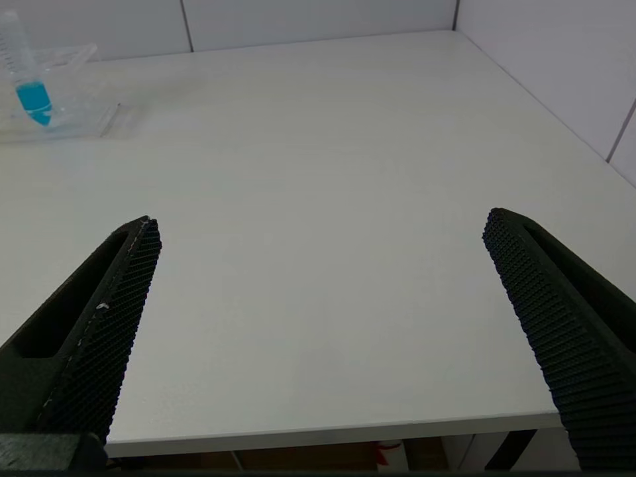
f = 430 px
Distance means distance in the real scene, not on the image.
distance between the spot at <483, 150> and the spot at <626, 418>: 406 millimeters
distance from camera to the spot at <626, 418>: 74 millimeters
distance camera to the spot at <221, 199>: 393 millimeters
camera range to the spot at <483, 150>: 445 millimeters
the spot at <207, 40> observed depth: 696 millimeters
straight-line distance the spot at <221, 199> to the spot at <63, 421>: 336 millimeters
